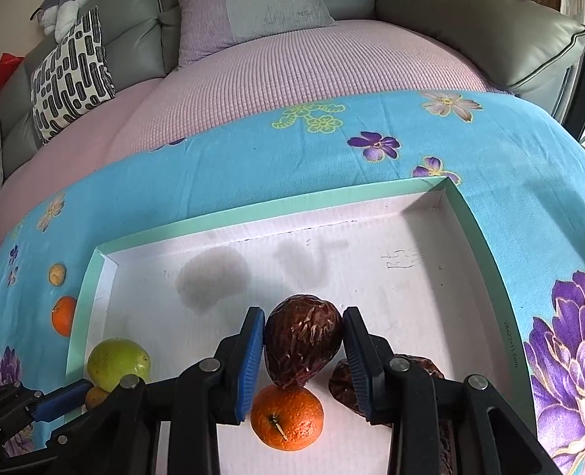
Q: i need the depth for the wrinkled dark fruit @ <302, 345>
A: 0.105 metres
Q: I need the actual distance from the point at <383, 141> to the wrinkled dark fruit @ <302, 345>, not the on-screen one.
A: 0.201 metres
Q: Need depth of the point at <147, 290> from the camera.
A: 0.191 metres
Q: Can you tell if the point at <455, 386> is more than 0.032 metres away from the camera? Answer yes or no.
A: yes
